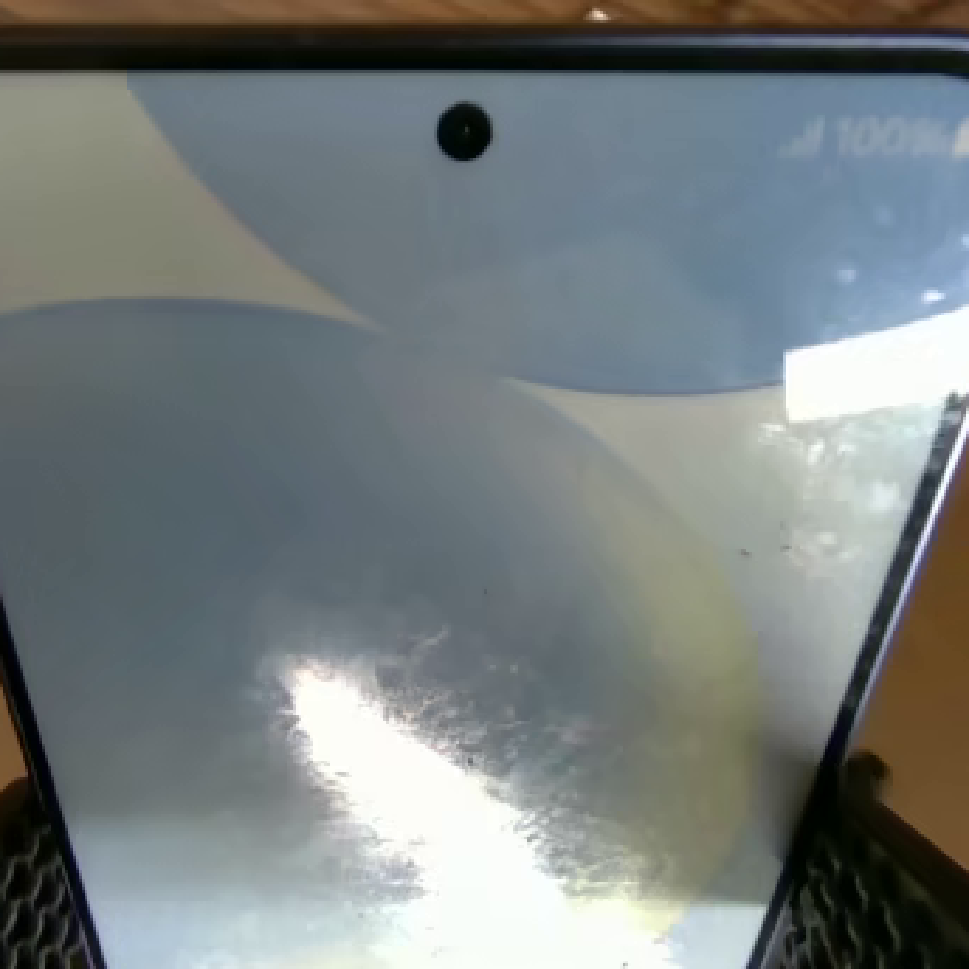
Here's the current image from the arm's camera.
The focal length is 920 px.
Before approaching the phone seen at (449, 339), the arm must first move 0.4 cm right and 5.5 cm up.
